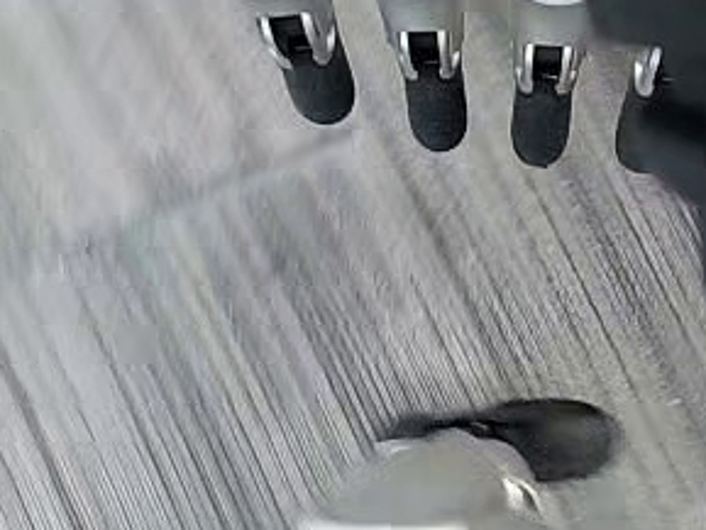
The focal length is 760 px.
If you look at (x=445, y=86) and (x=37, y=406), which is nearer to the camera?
(x=445, y=86)

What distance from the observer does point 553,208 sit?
602mm

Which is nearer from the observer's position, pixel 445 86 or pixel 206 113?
pixel 445 86

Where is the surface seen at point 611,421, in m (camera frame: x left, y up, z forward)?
(-0.199, -0.120, 0.564)

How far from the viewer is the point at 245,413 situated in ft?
2.018

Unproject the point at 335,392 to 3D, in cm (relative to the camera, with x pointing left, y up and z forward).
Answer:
(1.3, -10.0, 60.6)

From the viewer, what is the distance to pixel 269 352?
24.43 inches

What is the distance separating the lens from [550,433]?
0.568 meters

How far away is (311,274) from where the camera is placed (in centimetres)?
62.6

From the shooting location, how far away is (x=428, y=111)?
20.0cm

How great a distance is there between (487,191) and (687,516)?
0.298 m

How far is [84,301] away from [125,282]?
0.035 meters

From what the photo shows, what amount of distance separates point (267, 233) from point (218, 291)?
0.197 ft

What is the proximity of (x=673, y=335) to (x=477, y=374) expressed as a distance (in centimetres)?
15.6

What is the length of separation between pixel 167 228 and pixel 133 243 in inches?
1.14

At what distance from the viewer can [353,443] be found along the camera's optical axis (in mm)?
597

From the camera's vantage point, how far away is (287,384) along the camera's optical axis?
0.614 m

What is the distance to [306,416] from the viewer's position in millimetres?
607

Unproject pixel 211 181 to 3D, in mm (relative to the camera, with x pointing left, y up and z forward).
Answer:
(109, 65, 652)

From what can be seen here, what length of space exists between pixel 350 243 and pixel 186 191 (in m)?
0.137

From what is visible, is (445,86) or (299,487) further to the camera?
(299,487)
